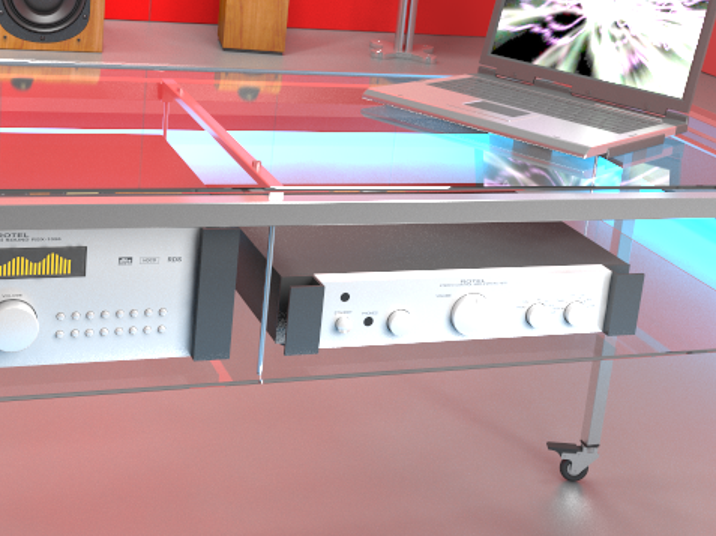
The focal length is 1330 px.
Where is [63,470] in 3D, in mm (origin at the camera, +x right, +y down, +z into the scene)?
(-463, 318, 2168)

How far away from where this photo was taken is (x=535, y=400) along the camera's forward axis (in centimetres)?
259

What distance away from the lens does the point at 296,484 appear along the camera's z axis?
2193mm

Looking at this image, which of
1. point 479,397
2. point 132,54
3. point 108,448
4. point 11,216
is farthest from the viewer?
point 132,54

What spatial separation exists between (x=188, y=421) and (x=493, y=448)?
537 millimetres

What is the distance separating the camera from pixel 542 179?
57.2 inches

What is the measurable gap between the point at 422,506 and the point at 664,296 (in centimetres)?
60

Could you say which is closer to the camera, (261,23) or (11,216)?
(11,216)

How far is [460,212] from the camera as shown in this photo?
1.40m

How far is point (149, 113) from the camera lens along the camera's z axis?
1559mm

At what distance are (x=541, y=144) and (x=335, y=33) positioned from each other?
3.47 meters

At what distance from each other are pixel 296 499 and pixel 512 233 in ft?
2.30

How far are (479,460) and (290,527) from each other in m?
0.41

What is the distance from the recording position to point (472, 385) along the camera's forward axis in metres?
2.63

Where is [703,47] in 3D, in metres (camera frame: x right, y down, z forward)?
(0.45, -0.29, 1.71)

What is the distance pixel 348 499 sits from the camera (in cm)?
216

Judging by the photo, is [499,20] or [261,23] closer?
[499,20]

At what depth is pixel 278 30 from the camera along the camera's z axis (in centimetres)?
437

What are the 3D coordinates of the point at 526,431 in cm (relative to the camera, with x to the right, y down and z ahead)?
(31, 30, 245)

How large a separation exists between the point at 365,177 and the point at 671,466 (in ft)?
4.00

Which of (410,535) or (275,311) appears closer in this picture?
(275,311)

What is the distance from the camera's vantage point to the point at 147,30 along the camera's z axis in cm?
458

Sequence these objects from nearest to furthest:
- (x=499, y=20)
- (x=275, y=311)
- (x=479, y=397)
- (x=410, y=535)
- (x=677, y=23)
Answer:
1. (x=275, y=311)
2. (x=677, y=23)
3. (x=499, y=20)
4. (x=410, y=535)
5. (x=479, y=397)
